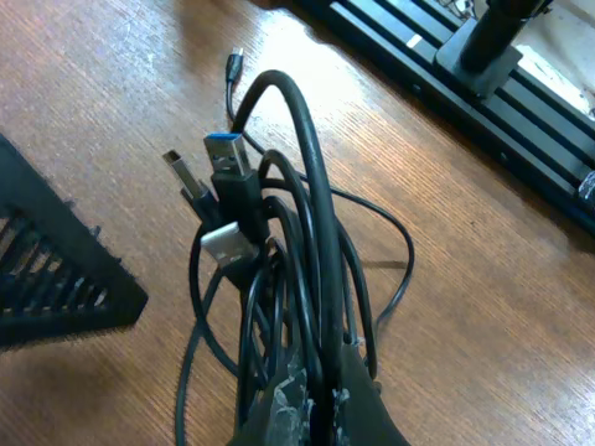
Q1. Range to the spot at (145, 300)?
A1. roughly 6.5 inches

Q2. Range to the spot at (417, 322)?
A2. roughly 9.4 inches

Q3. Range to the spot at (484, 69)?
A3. roughly 10.2 inches

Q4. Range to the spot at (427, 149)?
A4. roughly 10.7 inches

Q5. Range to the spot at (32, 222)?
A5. roughly 5.0 inches

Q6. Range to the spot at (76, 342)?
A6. roughly 9.1 inches

